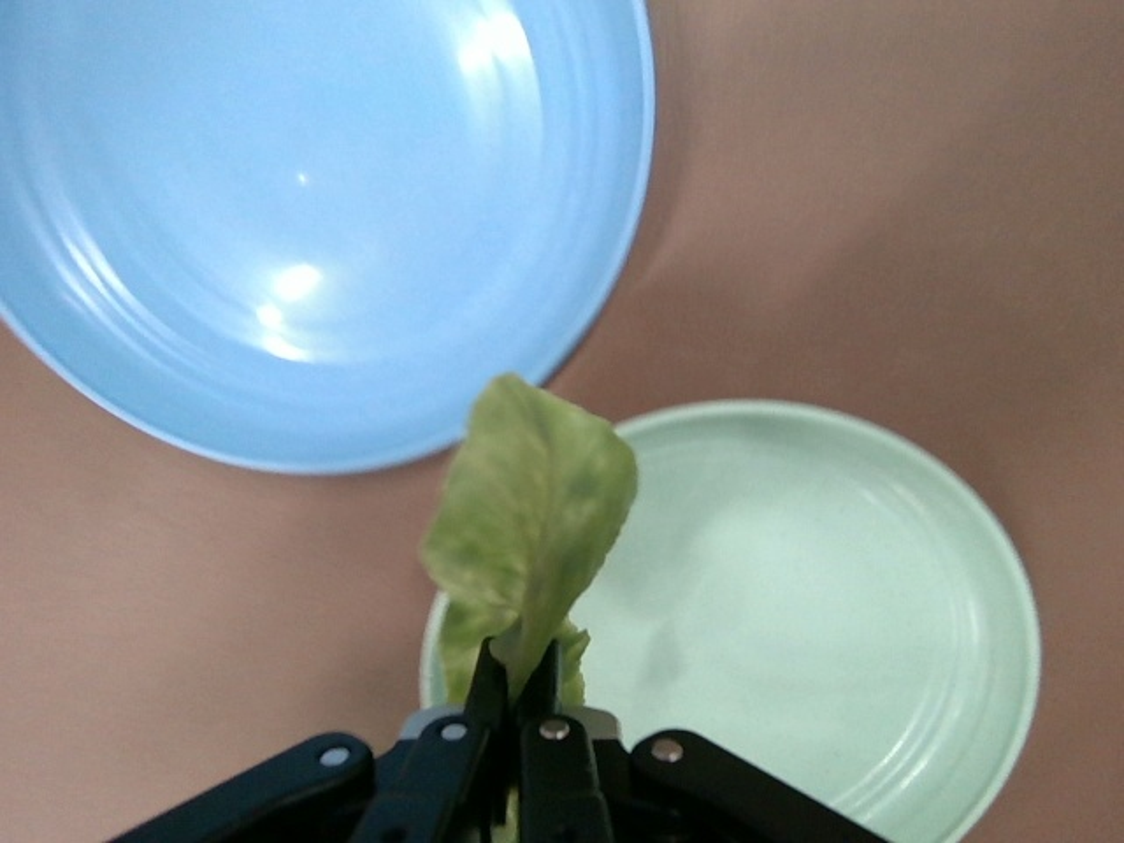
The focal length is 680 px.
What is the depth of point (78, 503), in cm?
24.0
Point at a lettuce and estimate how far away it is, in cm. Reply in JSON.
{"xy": [524, 527], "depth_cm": 15.6}
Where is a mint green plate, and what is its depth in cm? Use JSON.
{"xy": [826, 598], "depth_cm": 22.1}
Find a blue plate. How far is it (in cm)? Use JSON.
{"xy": [301, 211], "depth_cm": 20.6}
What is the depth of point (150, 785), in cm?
26.9
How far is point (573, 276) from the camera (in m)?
0.194
